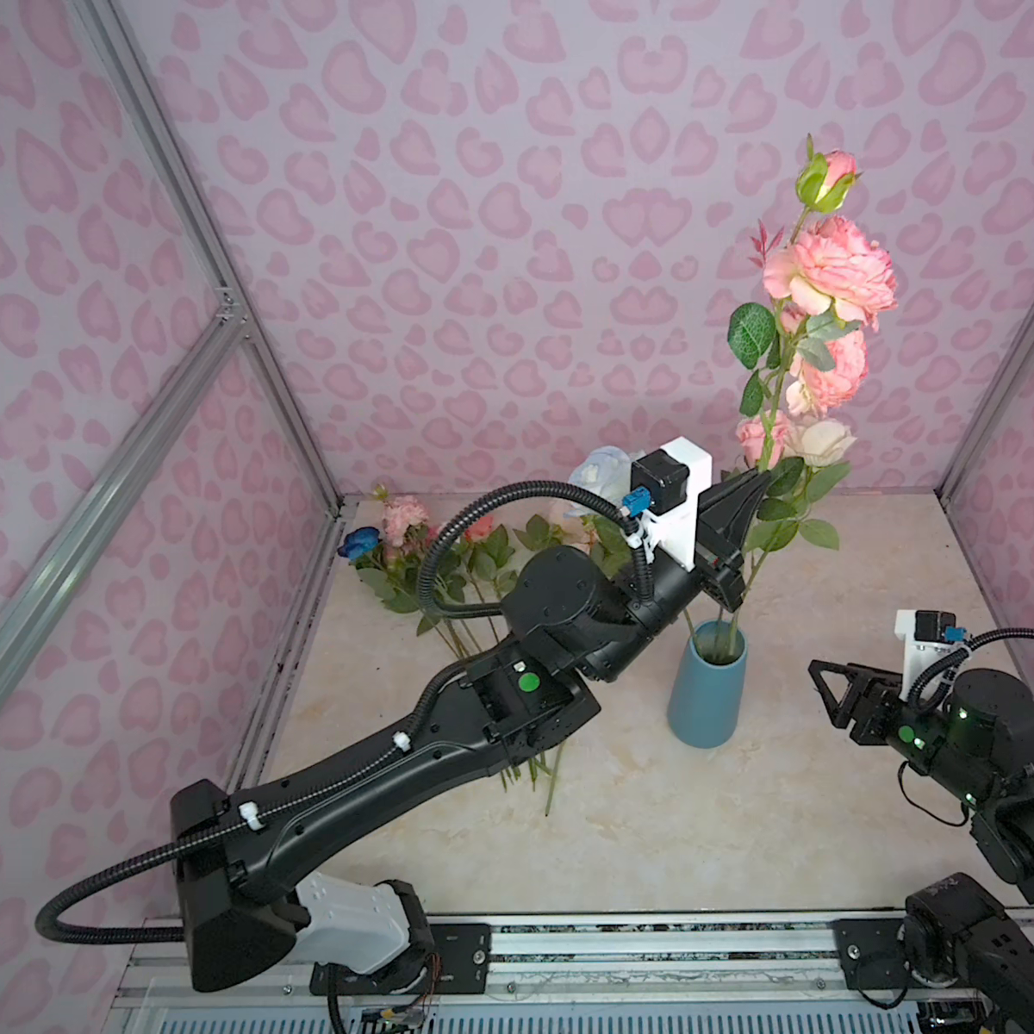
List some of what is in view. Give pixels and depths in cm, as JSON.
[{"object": "pink peony flower stem", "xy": [402, 513], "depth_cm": 104.6}, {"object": "dark blue small flower", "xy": [362, 542], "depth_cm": 107.0}]
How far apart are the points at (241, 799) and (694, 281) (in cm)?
85.8
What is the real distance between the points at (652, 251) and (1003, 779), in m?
0.779
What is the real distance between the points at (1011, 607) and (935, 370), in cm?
42.1
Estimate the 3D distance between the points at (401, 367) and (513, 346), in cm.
19.1
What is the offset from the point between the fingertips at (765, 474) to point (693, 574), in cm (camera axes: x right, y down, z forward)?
-6.2, 7.8, -3.4
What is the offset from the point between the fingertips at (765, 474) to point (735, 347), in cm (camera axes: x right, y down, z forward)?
-4.5, -6.8, -10.5
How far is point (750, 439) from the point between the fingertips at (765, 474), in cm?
16.3
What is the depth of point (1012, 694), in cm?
53.0
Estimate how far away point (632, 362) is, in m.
1.061
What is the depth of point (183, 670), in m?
0.866
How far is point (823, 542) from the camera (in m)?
0.728
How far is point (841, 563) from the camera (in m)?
1.117
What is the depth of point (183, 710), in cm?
85.4
